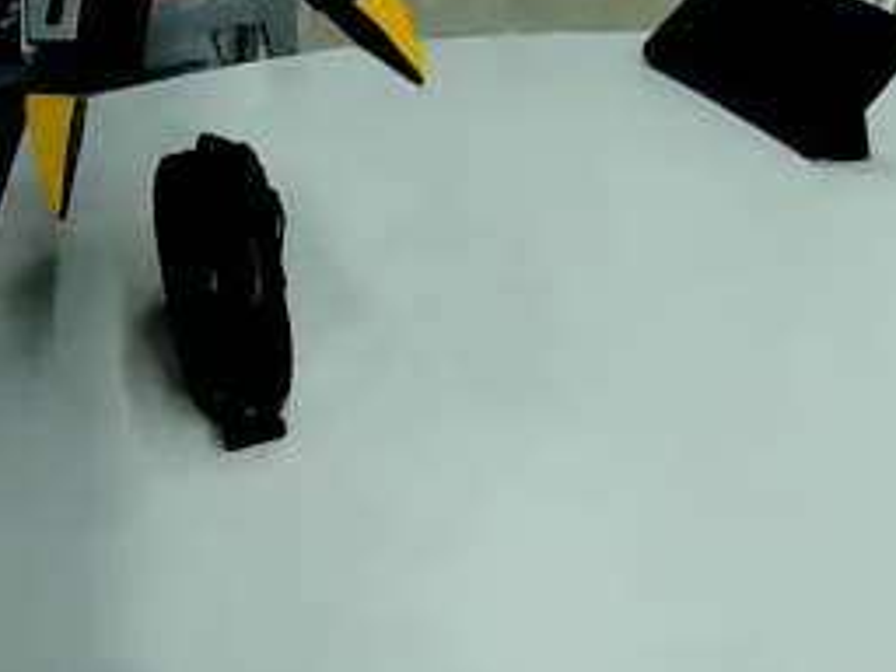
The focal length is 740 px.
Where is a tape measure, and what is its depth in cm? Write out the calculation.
Position in the image: (225, 278)
Edges: (165, 295), (284, 288)
Size in pixels = sqrt((284 - 165)^2 + (295 - 288)^2) = 119 px
Physical size: about 4.6 cm
Distance from the camera = focal length * physical size / size in pixels = 740 * 4.6 / 119 = 28.6 cm
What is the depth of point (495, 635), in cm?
21.3
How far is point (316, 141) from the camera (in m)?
0.45
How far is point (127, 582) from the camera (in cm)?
21.9
